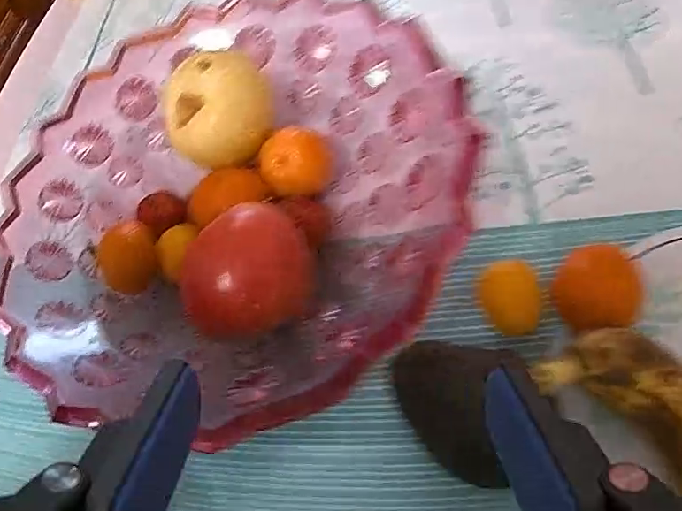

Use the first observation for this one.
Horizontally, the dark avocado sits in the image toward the right.
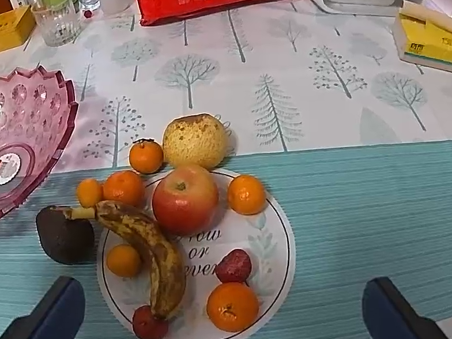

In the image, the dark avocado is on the left.
